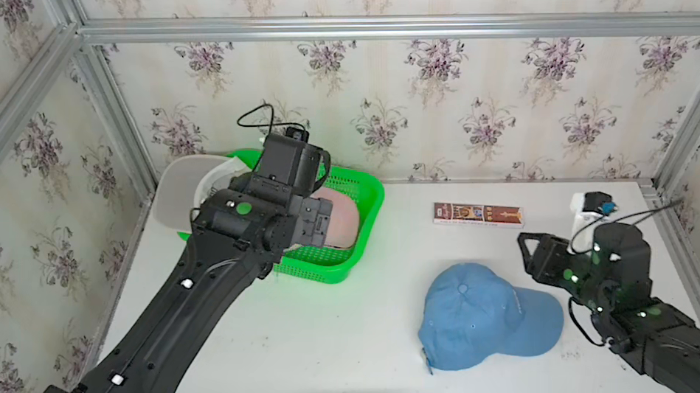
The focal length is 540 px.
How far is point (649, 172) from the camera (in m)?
1.264
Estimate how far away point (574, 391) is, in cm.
93.2
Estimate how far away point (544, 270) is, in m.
0.755
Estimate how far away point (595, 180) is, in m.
1.268
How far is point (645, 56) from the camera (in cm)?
105.1
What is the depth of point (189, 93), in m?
1.089
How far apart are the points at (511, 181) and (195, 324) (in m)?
0.932
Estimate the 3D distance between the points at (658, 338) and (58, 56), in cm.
96.2
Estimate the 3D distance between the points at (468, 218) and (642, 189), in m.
0.421
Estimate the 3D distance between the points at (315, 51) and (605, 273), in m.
0.682
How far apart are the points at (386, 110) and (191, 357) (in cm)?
76.8
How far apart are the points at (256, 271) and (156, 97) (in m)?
0.724
